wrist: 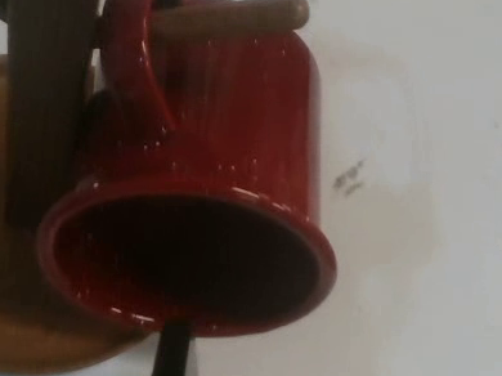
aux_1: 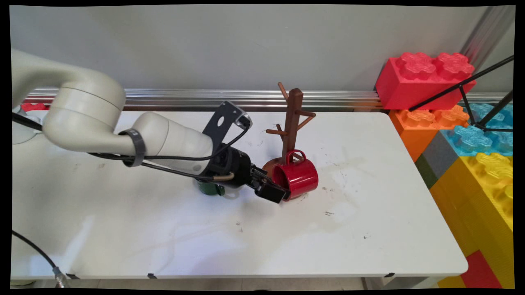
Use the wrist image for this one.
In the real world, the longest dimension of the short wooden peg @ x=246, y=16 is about 5 cm.
